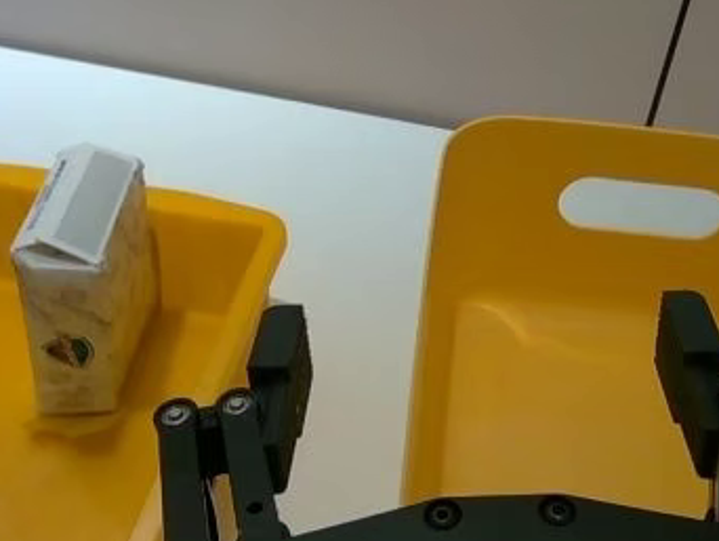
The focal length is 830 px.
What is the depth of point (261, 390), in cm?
15.7
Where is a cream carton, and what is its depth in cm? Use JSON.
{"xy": [85, 264], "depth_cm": 30.2}
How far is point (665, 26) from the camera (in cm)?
49.6
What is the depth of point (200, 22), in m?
0.544
